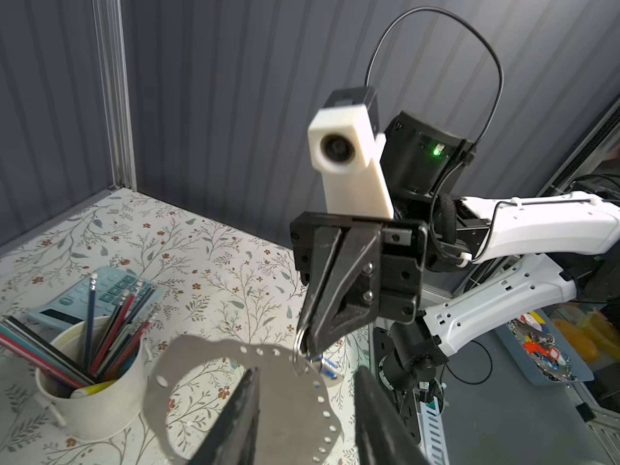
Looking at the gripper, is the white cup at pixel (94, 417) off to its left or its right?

left

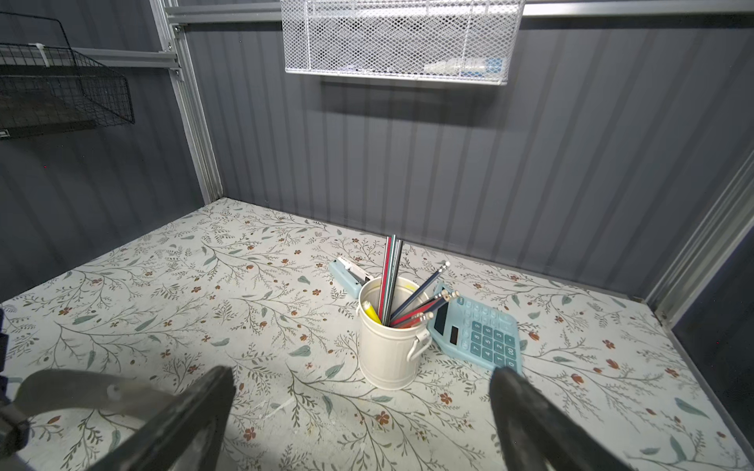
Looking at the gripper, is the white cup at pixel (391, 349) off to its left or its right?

right

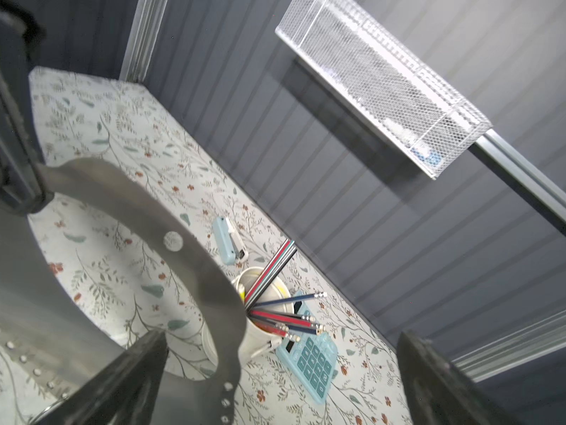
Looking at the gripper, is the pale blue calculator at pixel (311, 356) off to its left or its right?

right

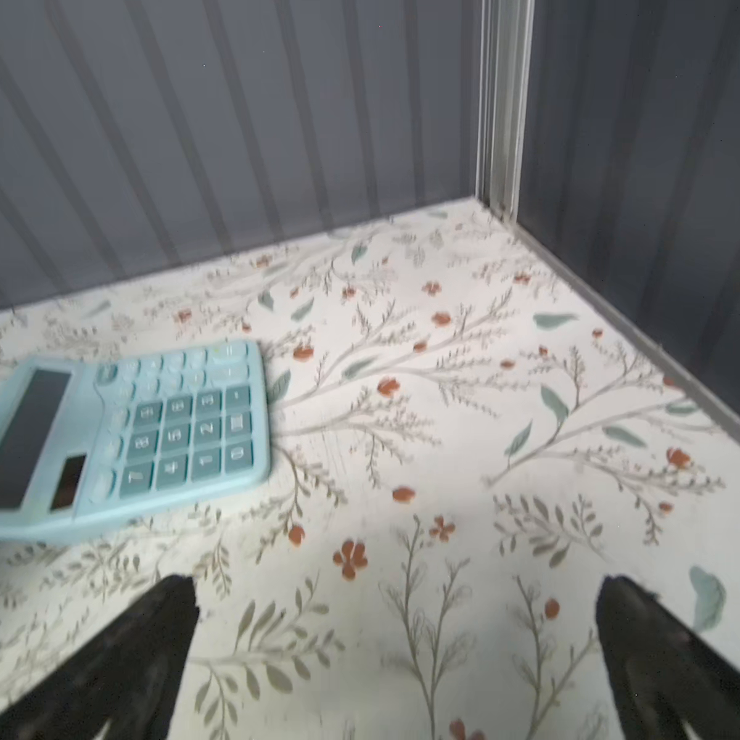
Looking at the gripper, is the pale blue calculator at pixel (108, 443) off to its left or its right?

left

